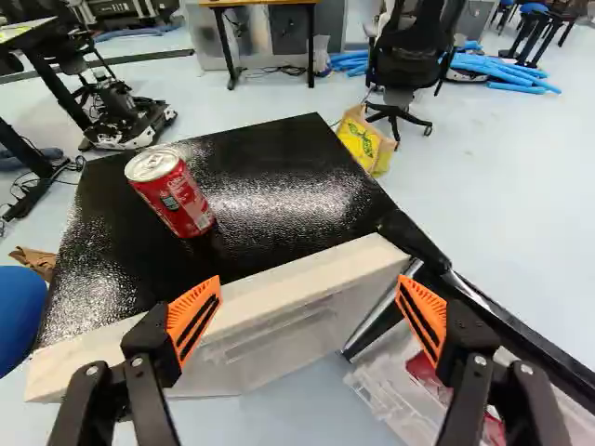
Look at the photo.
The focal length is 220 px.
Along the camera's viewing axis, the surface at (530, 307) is 1.03 m out.
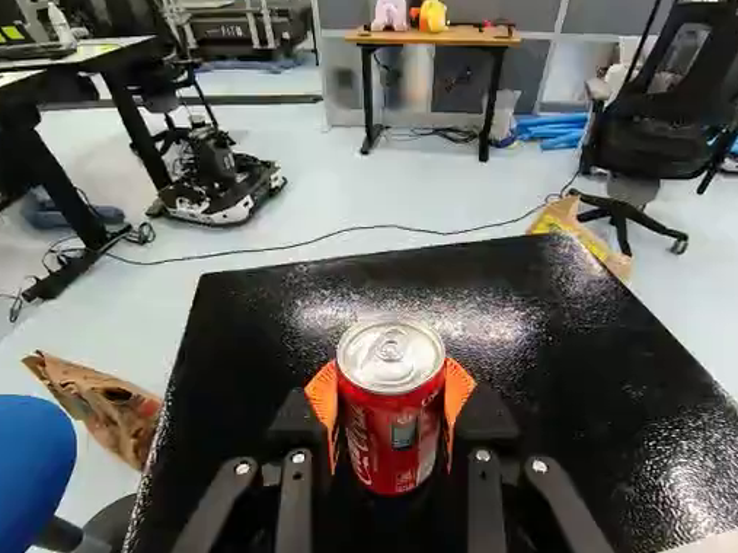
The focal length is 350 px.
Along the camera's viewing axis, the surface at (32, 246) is 1.99 m out.
